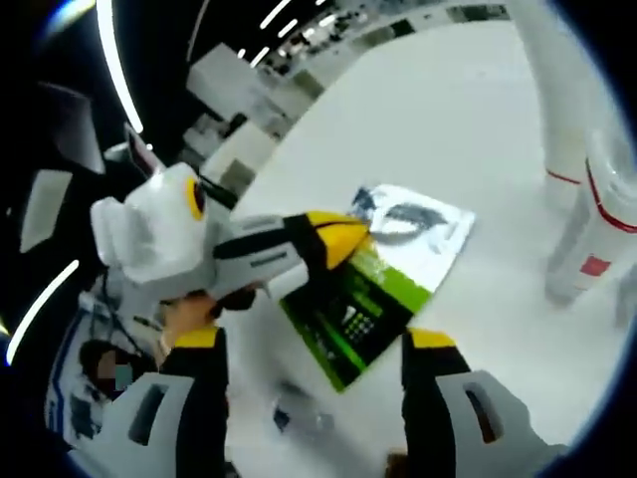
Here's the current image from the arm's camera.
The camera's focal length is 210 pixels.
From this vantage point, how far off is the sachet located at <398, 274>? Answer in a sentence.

The depth is 14.8 cm.

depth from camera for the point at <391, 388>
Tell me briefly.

10.8 cm or so.

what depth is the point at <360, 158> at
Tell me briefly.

Close to 25.2 cm.

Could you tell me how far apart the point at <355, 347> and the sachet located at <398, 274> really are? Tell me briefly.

Best guess: 6.3 cm.

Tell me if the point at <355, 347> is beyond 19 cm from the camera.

no

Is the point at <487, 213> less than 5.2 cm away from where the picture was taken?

no

